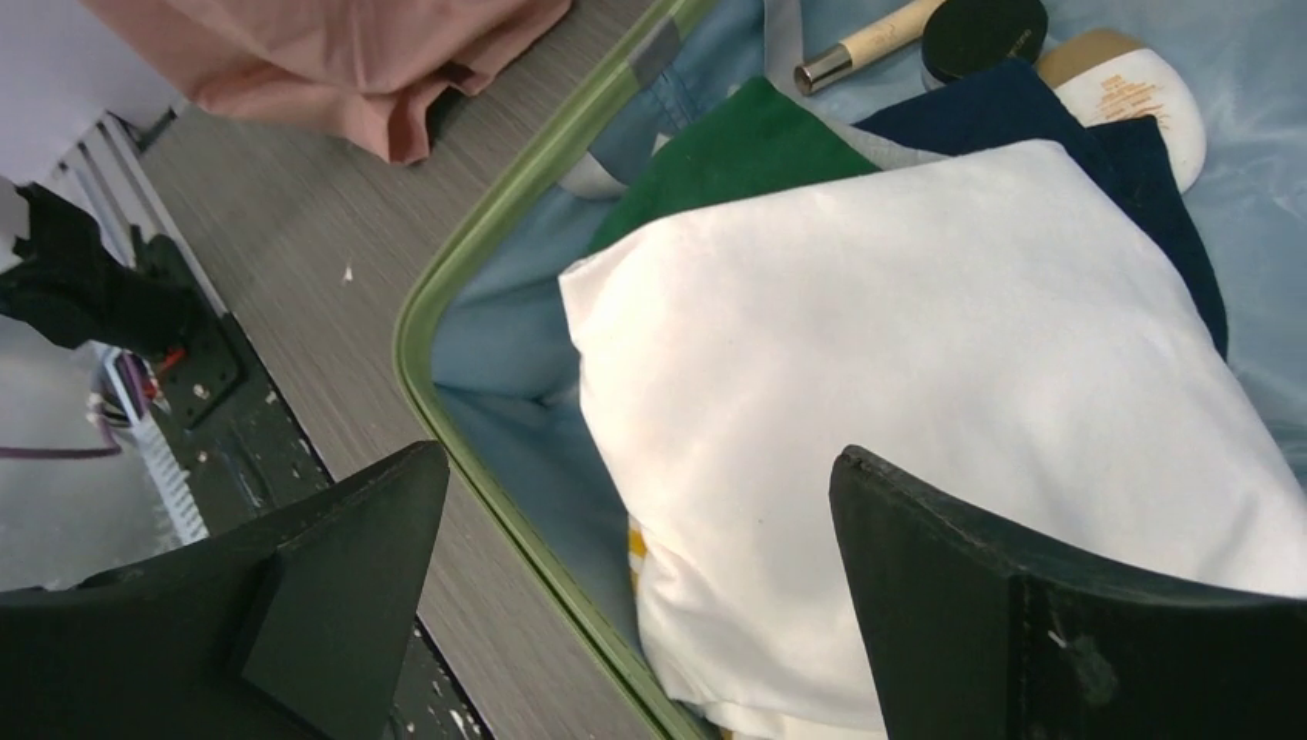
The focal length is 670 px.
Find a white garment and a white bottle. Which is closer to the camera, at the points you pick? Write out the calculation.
White garment: pixel (933, 312), depth ≈ 24.6 cm
White bottle: pixel (1113, 84), depth ≈ 33.2 cm
Depths: 24.6 < 33.2
Closer to the camera: white garment
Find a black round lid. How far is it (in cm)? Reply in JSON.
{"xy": [982, 39], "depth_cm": 36.1}
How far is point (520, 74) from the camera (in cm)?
51.1
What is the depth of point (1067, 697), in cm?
6.6
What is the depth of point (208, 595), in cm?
7.0
